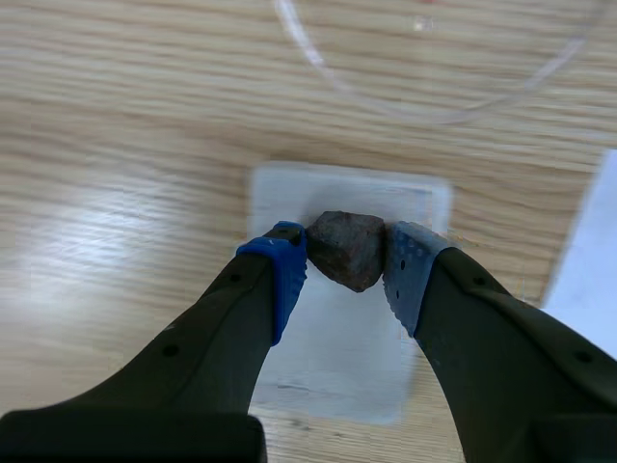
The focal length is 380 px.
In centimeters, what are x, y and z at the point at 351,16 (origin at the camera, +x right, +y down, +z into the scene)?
(1.1, -6.4, 10.8)

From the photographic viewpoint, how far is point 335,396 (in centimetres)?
15.2

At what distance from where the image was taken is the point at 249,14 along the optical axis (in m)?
0.11

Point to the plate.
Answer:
[338, 371]

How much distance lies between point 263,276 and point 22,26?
0.367 ft

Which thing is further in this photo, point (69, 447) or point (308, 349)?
point (308, 349)

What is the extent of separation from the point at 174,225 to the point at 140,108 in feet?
0.14

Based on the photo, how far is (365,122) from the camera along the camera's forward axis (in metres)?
0.12

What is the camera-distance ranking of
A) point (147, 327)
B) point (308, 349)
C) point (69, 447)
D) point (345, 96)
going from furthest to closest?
point (147, 327)
point (308, 349)
point (345, 96)
point (69, 447)

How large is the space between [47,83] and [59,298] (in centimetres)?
9.1

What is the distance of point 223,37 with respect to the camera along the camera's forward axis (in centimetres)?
11.5

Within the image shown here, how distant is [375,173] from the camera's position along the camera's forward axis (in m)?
0.12

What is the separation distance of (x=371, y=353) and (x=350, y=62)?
0.329 ft

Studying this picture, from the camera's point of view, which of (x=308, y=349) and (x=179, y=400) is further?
(x=308, y=349)

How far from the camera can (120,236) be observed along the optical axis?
0.15m

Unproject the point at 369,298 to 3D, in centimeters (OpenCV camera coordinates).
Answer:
(2.0, 2.1, 13.2)

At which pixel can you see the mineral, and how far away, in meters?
(349,248), 0.129 meters

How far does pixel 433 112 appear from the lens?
117 mm

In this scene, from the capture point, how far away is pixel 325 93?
11.8cm
